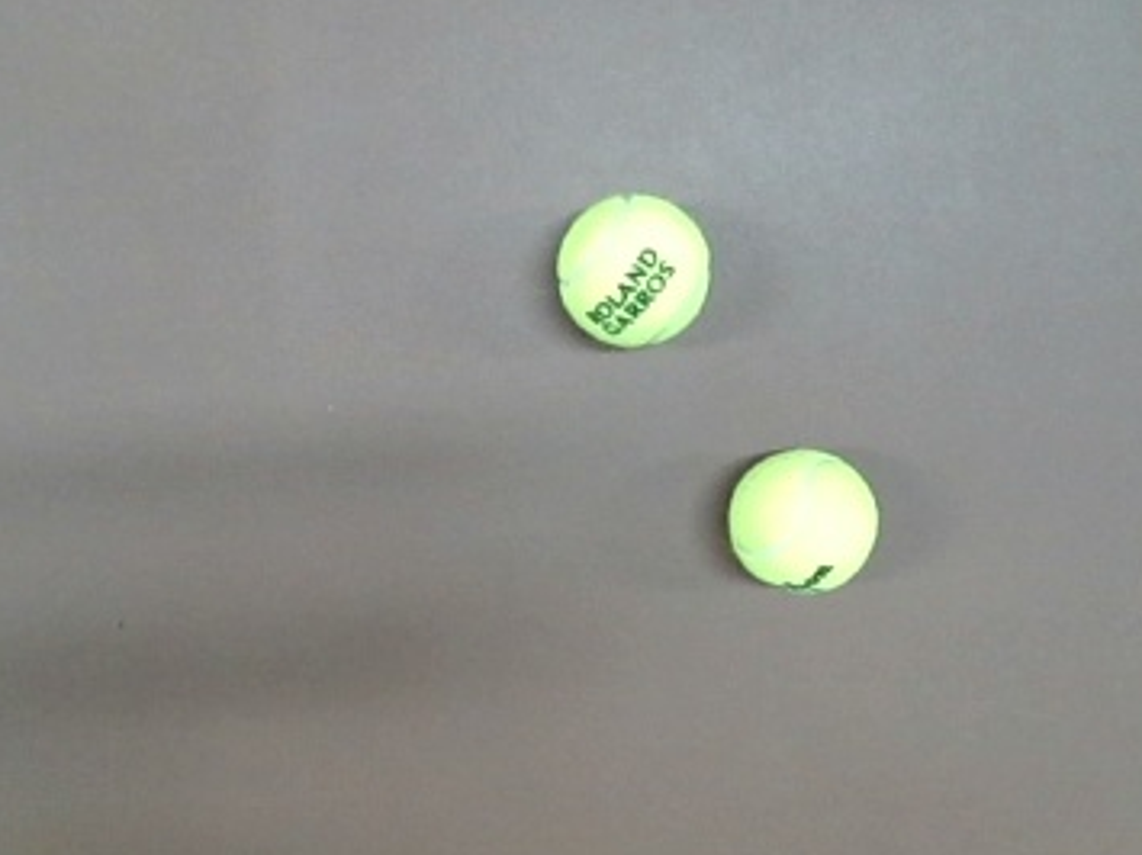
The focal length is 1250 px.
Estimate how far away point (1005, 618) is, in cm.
63.1
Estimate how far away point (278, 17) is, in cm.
57.8
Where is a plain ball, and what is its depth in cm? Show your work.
Location: (799, 515)
Endpoints: (728, 520), (879, 520)
Apparent size = 879 − 728 = 151 px
Physical size ≈ 6.9 cm
Distance = focal length × physical size ÷ apparent size = 1250 × 6.9 ÷ 151 = 57.1 cm
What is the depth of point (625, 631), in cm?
63.2
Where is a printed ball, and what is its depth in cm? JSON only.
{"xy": [638, 274], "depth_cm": 54.1}
